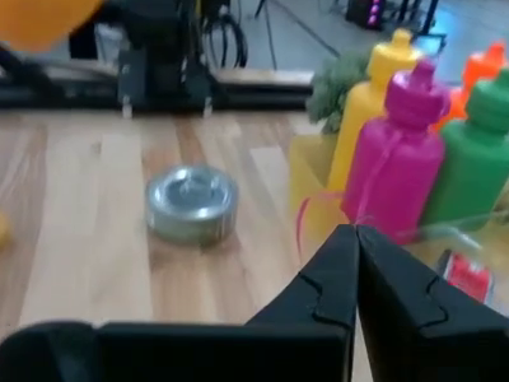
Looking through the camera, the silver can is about 378 mm away.
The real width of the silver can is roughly 80 mm.
